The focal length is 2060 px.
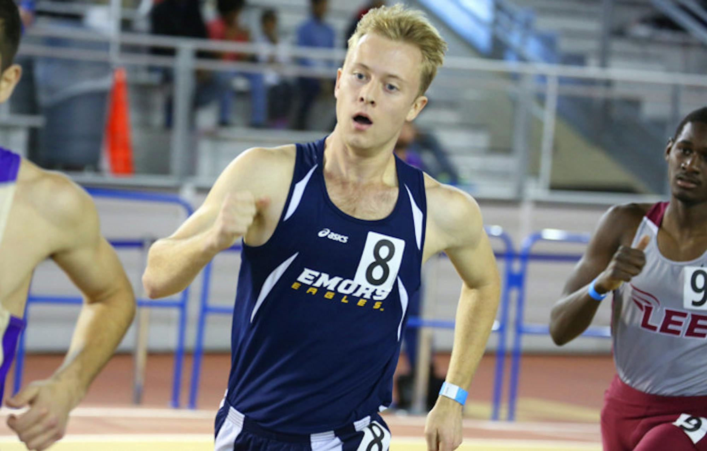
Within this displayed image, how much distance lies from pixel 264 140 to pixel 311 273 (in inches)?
526

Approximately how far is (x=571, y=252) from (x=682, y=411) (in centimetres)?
1471

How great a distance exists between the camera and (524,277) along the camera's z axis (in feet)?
52.4

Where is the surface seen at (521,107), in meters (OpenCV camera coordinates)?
(1.72, -1.21, 21.03)

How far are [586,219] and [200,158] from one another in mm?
5011

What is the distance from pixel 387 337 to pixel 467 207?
0.68m

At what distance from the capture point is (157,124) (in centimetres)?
1917

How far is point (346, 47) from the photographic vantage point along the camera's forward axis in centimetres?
2305

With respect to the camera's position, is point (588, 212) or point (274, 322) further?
point (588, 212)

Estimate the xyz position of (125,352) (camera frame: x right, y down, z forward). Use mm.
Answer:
(-2249, 1256, 20328)

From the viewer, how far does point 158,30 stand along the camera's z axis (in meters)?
20.3

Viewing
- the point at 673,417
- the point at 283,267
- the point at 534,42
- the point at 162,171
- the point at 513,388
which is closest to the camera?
the point at 283,267

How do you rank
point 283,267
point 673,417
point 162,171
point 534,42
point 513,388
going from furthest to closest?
point 534,42
point 162,171
point 513,388
point 673,417
point 283,267

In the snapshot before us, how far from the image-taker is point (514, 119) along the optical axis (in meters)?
21.1

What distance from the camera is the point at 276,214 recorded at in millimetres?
6516

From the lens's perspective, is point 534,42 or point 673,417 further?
point 534,42

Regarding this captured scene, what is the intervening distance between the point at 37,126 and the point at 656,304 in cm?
1074

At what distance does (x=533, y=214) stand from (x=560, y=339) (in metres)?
13.3

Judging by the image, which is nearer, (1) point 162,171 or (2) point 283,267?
(2) point 283,267

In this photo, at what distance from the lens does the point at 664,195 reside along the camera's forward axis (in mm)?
21969

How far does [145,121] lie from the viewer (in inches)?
749

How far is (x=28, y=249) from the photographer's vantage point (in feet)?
17.2

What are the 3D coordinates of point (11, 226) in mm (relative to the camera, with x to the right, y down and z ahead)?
(-864, 3, 5195)
